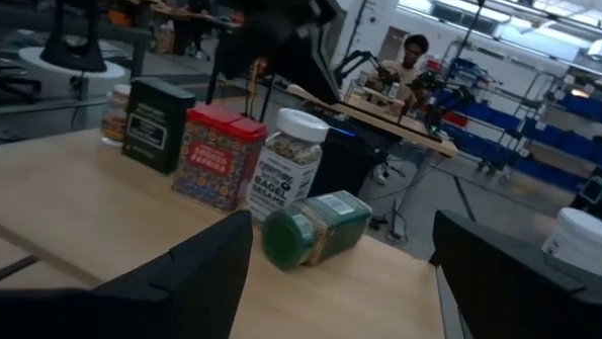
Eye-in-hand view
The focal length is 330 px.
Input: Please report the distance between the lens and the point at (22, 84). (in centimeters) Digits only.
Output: 249.2
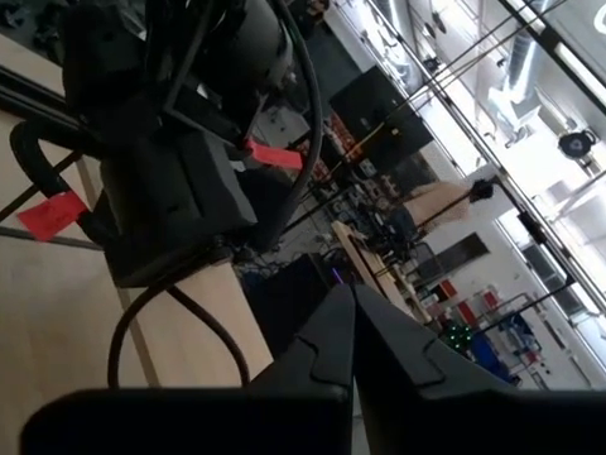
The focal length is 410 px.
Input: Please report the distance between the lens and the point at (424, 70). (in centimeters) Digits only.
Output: 468.1
